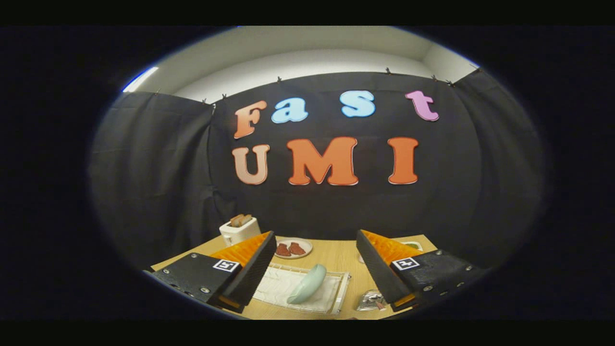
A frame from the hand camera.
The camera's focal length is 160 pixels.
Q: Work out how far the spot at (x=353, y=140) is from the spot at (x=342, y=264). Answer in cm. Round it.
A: 62cm
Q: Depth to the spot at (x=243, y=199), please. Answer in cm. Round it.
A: 88cm
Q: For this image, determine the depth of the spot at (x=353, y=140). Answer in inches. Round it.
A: 27in
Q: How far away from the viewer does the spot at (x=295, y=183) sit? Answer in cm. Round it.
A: 77cm
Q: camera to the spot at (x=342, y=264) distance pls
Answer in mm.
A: 556mm
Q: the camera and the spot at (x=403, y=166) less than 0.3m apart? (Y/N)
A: N
